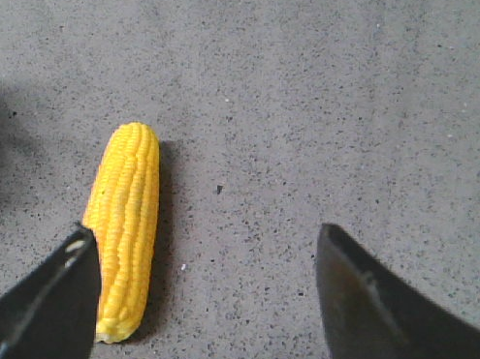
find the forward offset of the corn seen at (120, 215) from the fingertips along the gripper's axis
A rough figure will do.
around 16 centimeters

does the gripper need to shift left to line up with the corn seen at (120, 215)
yes

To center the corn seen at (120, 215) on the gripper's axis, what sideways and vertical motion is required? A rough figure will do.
5 centimeters left, then 8 centimeters down

